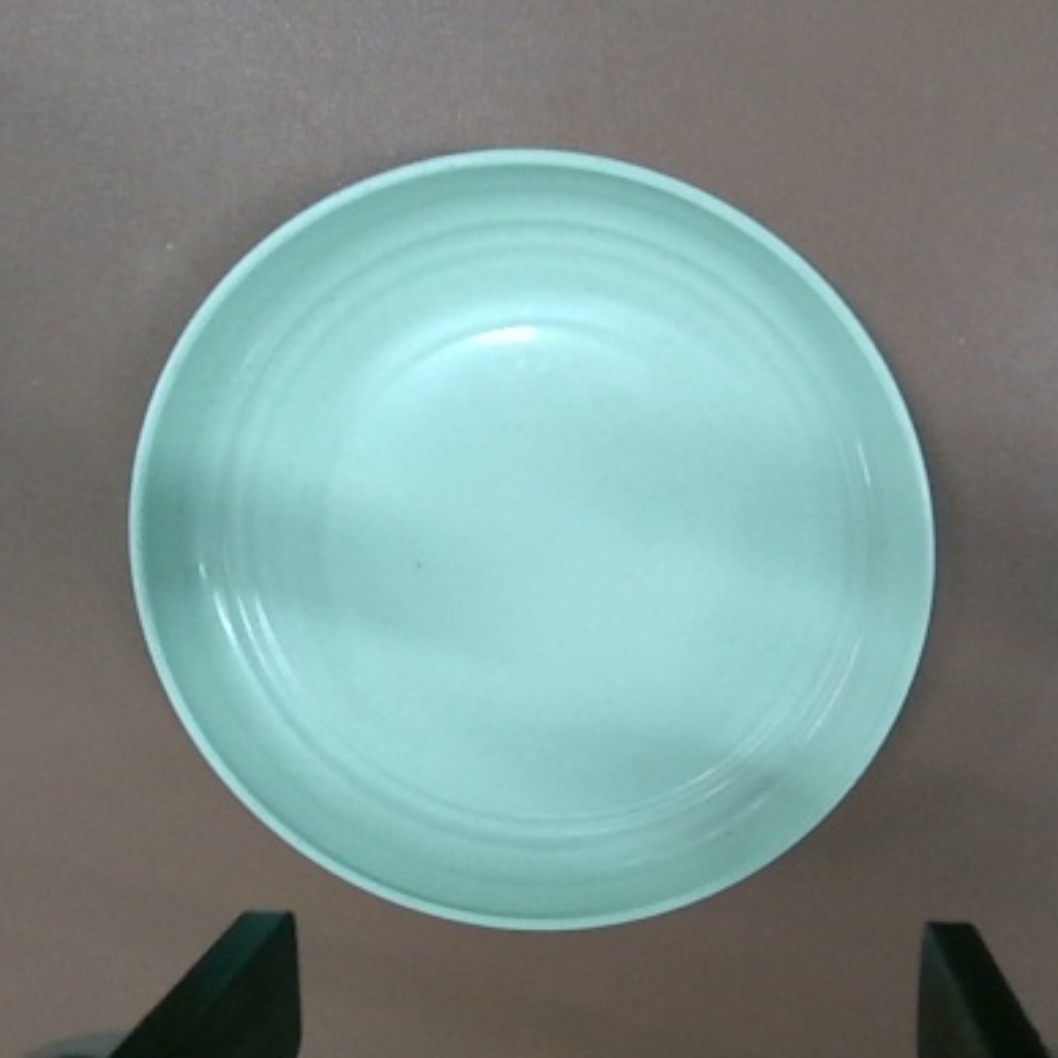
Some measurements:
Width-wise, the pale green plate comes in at 20 centimeters.
